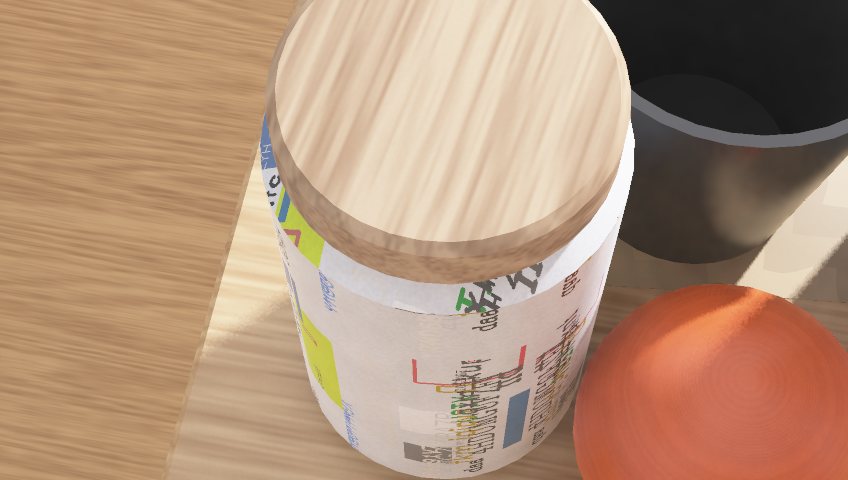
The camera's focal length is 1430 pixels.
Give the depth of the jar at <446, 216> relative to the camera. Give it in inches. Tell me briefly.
About 9.5 inches from the camera.
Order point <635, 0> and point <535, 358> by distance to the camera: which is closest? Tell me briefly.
That would be point <535, 358>.
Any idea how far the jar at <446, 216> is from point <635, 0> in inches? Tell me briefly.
It's about 5.9 inches.
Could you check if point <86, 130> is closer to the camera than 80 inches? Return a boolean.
true
